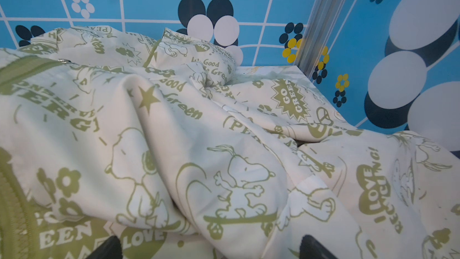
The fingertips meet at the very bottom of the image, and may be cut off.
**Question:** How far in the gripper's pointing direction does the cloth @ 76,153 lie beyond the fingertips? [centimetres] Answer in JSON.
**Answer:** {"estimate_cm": 2.1}

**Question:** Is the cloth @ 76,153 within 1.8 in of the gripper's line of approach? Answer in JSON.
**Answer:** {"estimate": false}

